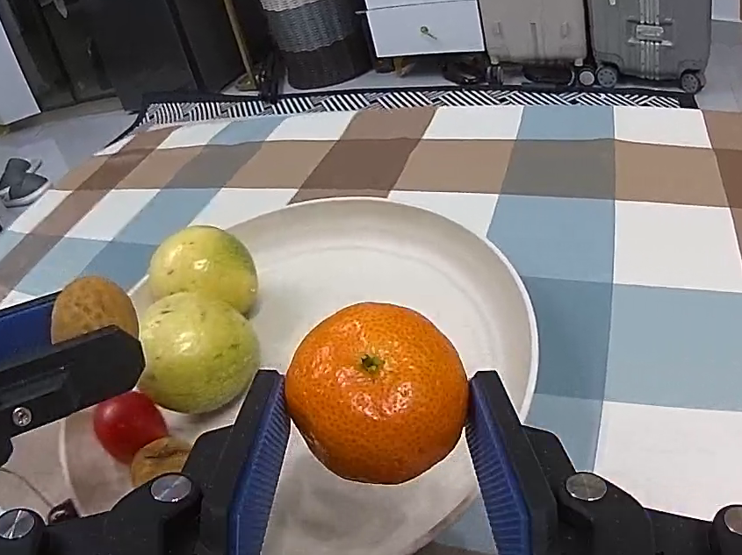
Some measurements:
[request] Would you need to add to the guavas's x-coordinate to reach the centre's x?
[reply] Yes
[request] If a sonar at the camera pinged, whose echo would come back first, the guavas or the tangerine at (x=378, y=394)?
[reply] The tangerine
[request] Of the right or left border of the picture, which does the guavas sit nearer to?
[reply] Left
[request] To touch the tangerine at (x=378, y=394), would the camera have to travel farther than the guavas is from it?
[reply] No
